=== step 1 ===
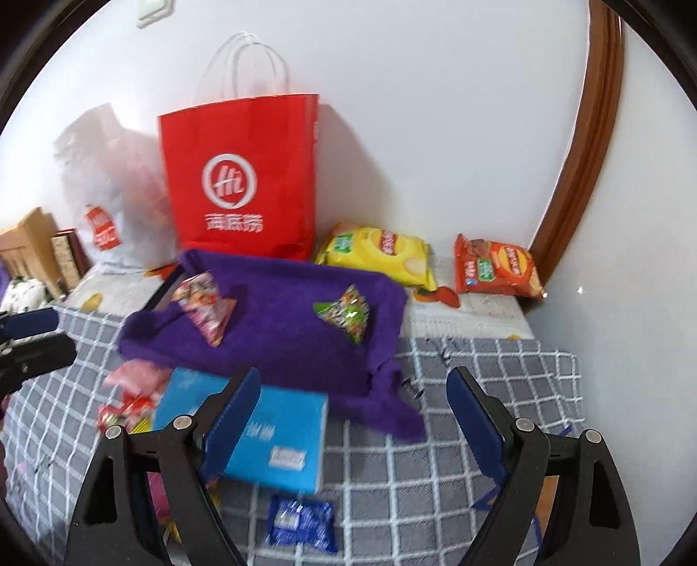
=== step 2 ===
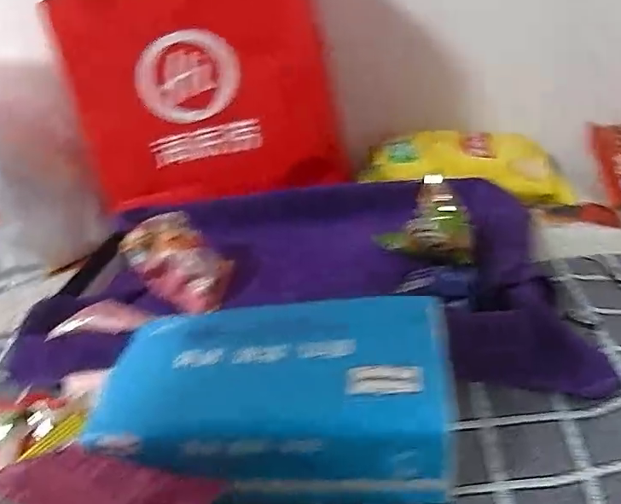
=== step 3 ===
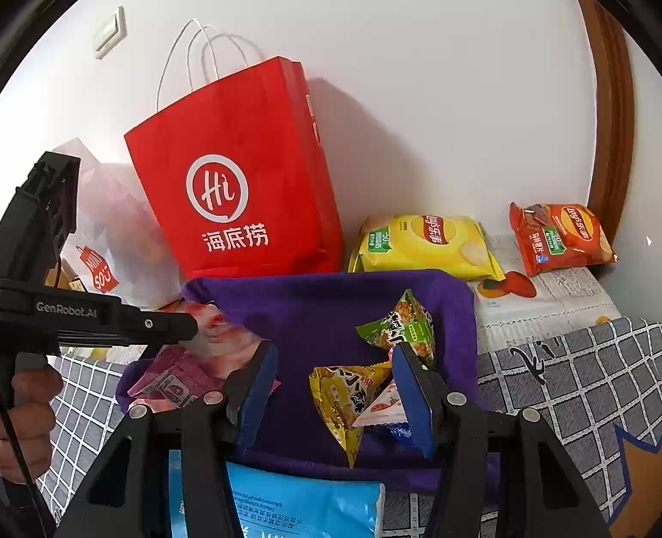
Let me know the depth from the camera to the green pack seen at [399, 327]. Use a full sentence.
Looking through the camera, the green pack seen at [399, 327] is about 0.203 m away.
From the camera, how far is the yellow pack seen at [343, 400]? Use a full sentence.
The estimated depth of the yellow pack seen at [343, 400] from the camera is 0.146 m.
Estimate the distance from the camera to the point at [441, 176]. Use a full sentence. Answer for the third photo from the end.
Along the camera's viewing axis, the point at [441, 176] is 0.413 m out.
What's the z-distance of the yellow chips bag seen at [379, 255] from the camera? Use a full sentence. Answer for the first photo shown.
The yellow chips bag seen at [379, 255] is at a depth of 0.417 m.
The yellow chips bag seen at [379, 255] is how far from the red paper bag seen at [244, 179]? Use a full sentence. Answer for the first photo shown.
As the crow flies, the red paper bag seen at [244, 179] to the yellow chips bag seen at [379, 255] is 0.233 m.
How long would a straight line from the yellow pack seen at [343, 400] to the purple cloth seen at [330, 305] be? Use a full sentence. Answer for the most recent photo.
The Euclidean distance from the yellow pack seen at [343, 400] to the purple cloth seen at [330, 305] measures 0.157 m.
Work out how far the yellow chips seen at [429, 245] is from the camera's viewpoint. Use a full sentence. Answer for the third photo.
The camera is separated from the yellow chips seen at [429, 245] by 0.301 m.
